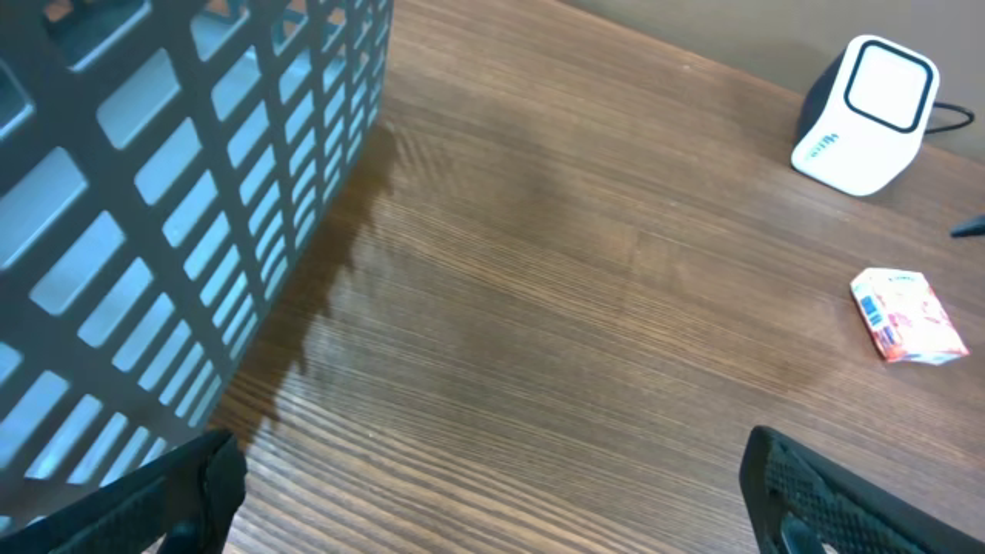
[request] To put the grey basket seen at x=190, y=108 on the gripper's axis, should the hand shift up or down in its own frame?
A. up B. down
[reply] A
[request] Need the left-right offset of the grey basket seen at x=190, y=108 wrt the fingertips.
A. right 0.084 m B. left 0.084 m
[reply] B
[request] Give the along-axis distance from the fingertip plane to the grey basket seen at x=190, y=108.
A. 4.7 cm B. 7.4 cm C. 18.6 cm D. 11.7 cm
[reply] B
